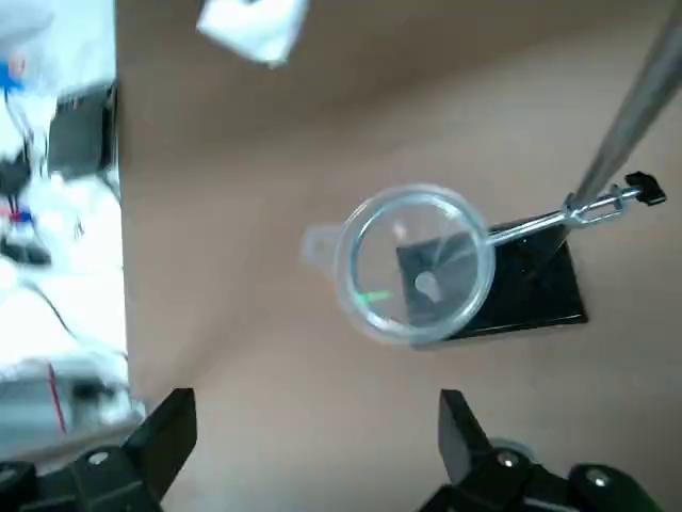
foreground pick, the point at (326, 360) vs the point at (15, 204) - The point at (326, 360)
the point at (469, 51) distance from viewpoint - 22.6 in
farthest of the point at (296, 334) and the point at (443, 202) - The point at (296, 334)
closest to lens, the point at (207, 177) or the point at (43, 445) - The point at (43, 445)
spatial distance the point at (296, 334) to the point at (469, 51) - 18.5 in
the point at (207, 177) → the point at (443, 202) length - 22.1 in
